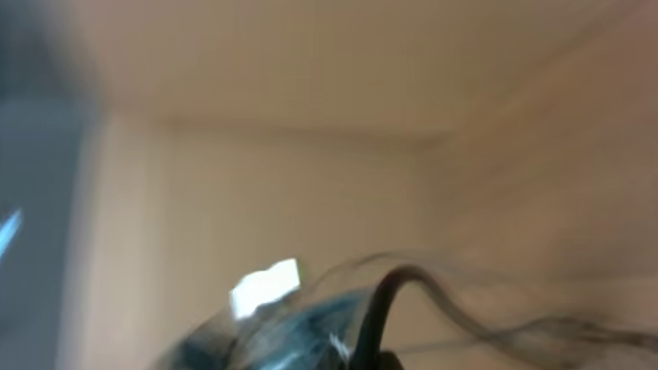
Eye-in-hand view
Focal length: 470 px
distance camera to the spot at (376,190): 1.19 metres.
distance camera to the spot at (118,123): 1.06 metres.
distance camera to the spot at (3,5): 1.66 metres.
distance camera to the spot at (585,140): 0.68 metres.
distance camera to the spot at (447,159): 1.09 metres.
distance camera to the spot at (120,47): 0.76 metres.
